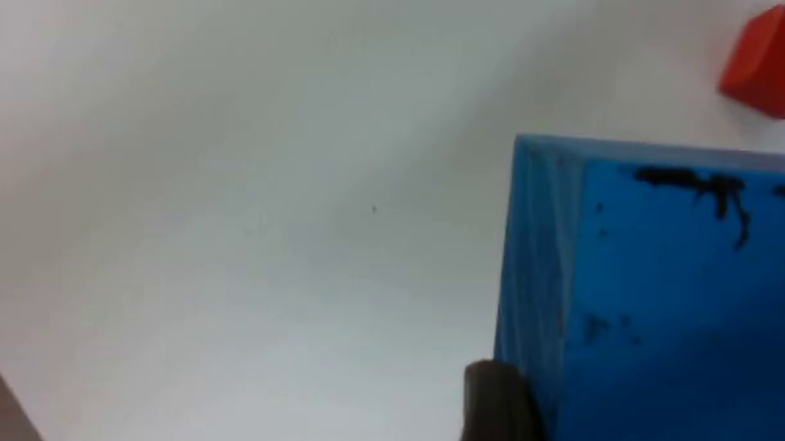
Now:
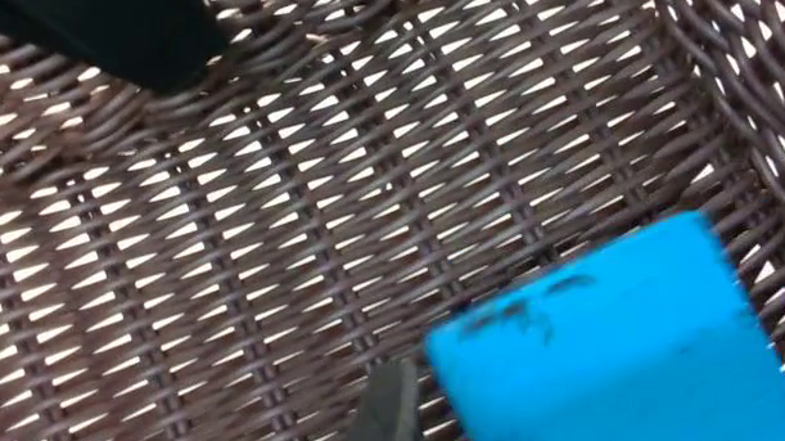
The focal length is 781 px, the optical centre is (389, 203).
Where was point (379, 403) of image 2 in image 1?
on the gripper
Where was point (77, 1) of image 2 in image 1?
out of view
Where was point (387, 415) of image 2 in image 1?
on the gripper
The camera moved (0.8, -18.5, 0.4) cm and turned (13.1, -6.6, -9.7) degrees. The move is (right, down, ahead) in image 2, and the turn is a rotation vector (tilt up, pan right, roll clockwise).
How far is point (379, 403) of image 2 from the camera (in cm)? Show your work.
In image 1: it moves with the camera, so can't triangulate
Estimated depth ≈ 10.0 cm
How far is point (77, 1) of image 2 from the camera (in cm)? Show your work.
In image 1: out of view, so can't triangulate
Estimated depth ≈ 16.0 cm
